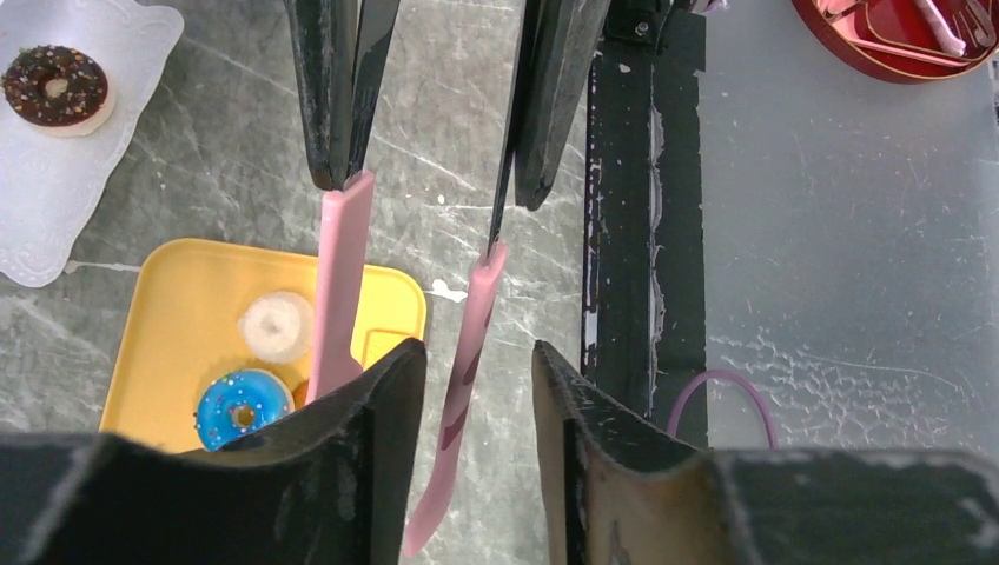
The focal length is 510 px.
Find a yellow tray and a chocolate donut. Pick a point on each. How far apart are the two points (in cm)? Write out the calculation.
Yellow tray: pixel (203, 277), depth ≈ 40.3 cm
Chocolate donut: pixel (57, 87), depth ≈ 38.9 cm
Offset across the image ≈ 18.1 cm
Depth offset = 40.3 - 38.9 = 1.4 cm
Distance = √(offset across the image² + depth offset²) = √(18.1² + 1.4²) = 18.2 cm
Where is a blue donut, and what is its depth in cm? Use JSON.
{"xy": [244, 400], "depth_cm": 37.1}
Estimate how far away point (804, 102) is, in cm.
54.5
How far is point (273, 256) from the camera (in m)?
0.413
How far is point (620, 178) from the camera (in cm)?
48.8
